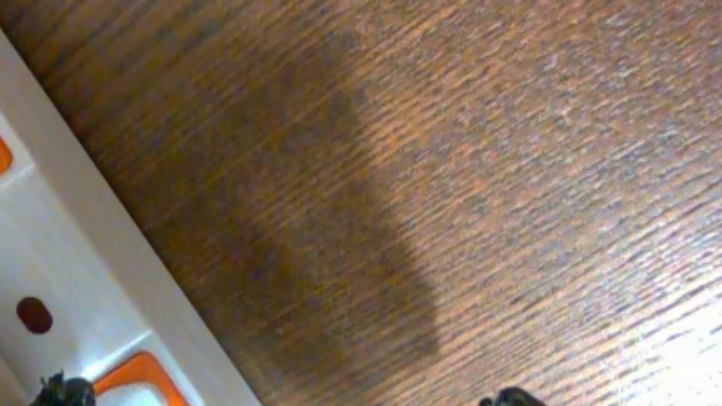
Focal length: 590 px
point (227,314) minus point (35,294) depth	24 millimetres
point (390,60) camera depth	109 millimetres
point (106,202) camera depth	109 millimetres
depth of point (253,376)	122 millimetres
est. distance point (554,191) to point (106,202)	84 millimetres
